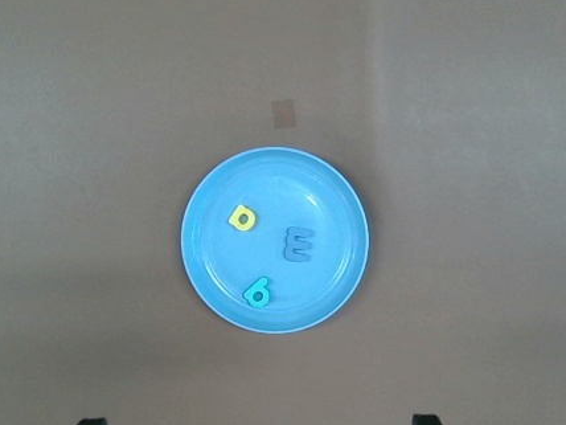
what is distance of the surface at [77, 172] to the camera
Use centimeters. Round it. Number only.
57
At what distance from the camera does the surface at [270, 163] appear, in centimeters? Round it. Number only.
55
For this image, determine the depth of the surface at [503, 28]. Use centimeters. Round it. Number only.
55
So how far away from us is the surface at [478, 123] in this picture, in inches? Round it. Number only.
22
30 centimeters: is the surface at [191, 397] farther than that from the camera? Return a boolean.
true
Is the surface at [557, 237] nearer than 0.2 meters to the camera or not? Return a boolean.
false
